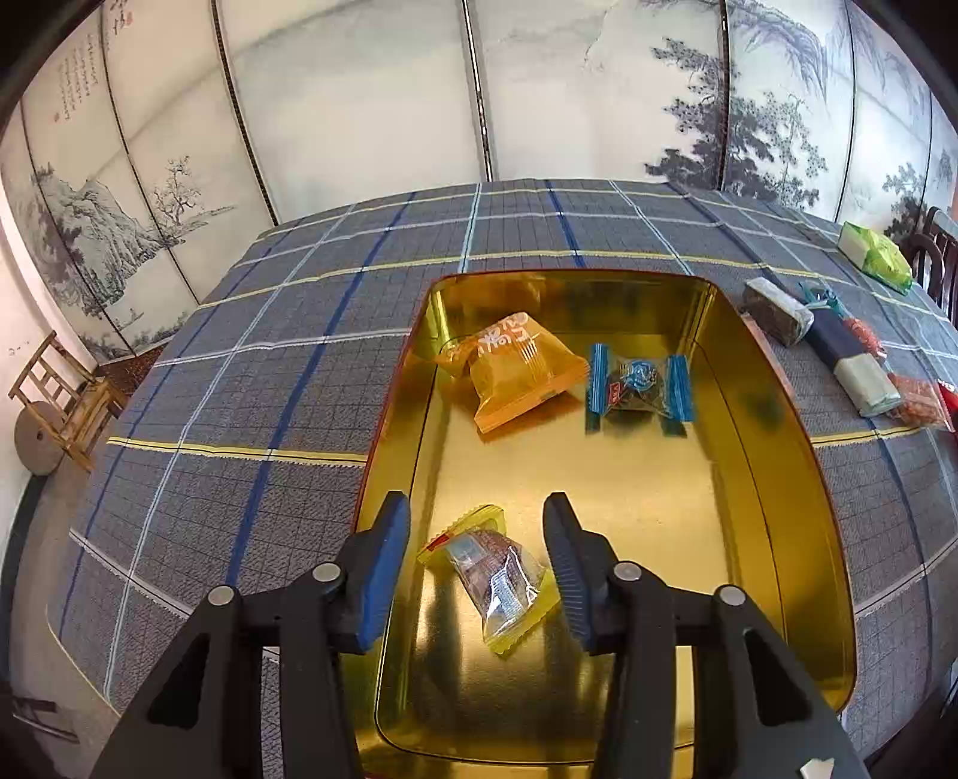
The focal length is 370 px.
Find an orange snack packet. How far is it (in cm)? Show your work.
Position in the image: (515, 371)
Endpoints: (493, 324), (534, 408)
Size in pixels = √((534 - 493)² + (408 - 324)²) = 93 px
True size ≈ 4.8 cm
Distance = focal length · true size / size in pixels = 370 · 4.8 / 93 = 19.1 cm
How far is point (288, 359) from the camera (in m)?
0.26
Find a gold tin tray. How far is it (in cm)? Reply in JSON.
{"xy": [772, 395], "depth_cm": 13.3}
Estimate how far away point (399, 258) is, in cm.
34.8
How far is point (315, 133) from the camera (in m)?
0.54
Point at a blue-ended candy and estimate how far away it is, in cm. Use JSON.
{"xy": [637, 387], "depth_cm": 17.2}
